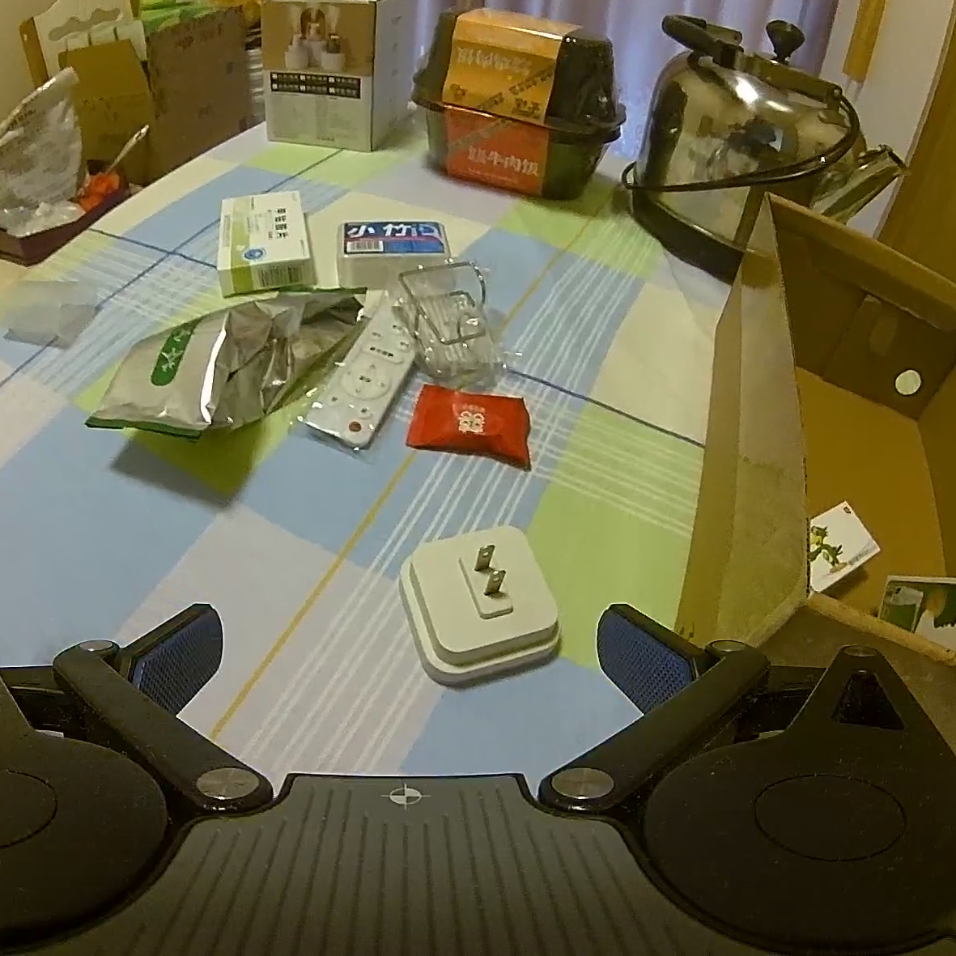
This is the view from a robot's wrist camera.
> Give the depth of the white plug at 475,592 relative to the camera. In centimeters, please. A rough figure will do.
From the viewpoint of this photo, the white plug at 475,592 is 25 centimeters away.
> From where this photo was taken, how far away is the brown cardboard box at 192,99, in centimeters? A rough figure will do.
In camera coordinates, the brown cardboard box at 192,99 has a depth of 113 centimeters.
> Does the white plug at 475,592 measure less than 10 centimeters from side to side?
yes
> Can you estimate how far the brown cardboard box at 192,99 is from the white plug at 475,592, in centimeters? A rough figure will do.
The distance of the white plug at 475,592 from the brown cardboard box at 192,99 is about 134 centimeters.
